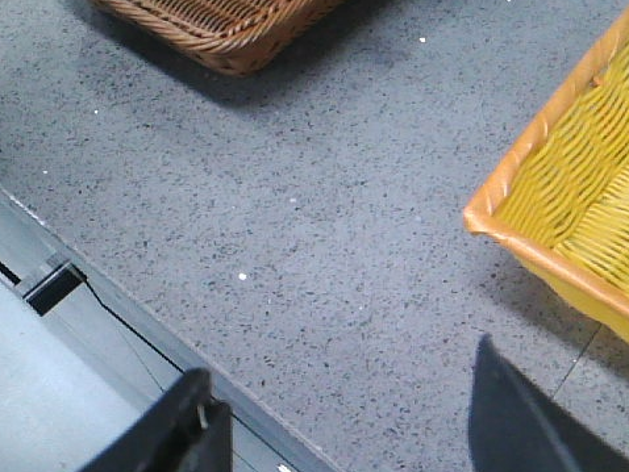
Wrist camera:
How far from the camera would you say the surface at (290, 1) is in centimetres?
42.9

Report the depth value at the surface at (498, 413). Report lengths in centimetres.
9.6

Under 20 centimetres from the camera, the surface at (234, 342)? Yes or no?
no

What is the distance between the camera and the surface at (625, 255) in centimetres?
35.7

